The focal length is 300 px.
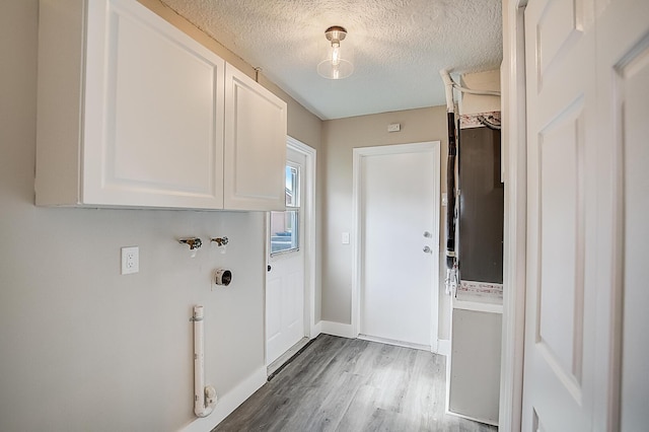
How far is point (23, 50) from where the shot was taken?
3.49 feet

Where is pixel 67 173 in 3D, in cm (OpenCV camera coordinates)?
(-83, -14, 97)

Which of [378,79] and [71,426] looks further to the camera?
[378,79]

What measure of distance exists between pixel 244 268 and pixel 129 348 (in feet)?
2.84

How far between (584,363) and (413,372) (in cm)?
226

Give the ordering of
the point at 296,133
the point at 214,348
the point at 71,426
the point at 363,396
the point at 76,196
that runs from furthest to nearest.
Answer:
the point at 296,133 → the point at 363,396 → the point at 214,348 → the point at 71,426 → the point at 76,196

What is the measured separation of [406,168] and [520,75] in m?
2.12

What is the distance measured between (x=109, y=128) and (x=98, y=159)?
0.37ft

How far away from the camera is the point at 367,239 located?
3.29 metres

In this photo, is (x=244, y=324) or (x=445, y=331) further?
(x=445, y=331)

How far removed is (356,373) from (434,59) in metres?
2.50

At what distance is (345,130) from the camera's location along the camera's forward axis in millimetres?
3287

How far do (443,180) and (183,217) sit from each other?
7.55 ft

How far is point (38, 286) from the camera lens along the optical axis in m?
1.11

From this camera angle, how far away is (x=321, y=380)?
2426 mm

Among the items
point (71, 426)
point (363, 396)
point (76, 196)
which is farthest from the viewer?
point (363, 396)

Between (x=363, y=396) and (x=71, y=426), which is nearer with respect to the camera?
(x=71, y=426)

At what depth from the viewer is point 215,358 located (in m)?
1.89

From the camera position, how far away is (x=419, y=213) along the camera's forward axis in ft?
9.95

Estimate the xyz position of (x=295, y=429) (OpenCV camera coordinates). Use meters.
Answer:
(-0.18, 1.33, 1.88)

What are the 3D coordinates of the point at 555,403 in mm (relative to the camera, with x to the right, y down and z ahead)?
(541, 438, 706)

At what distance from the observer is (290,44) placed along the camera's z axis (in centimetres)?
192

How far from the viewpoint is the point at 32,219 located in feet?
3.59
